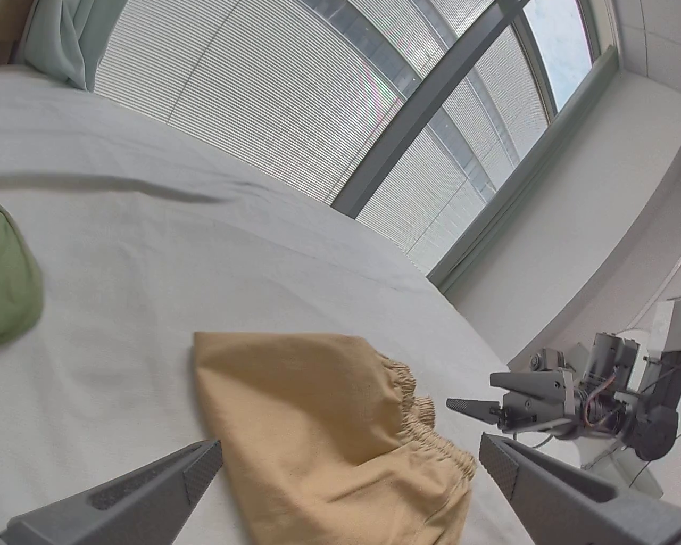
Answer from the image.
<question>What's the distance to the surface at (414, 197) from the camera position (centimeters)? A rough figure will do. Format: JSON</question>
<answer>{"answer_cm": 161}</answer>
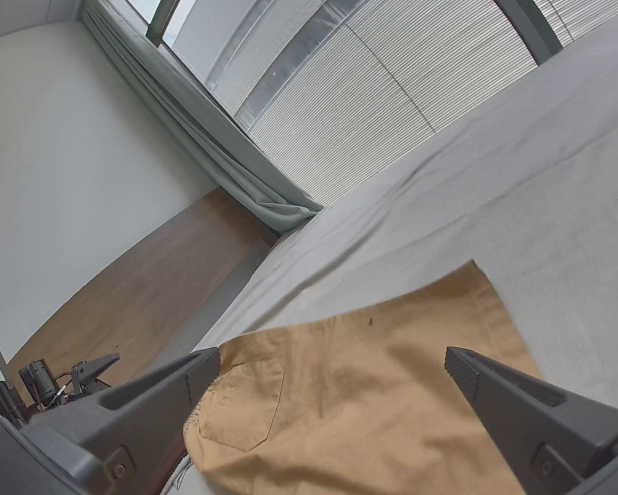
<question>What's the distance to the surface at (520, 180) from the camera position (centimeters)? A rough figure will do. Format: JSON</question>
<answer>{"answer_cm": 25}</answer>
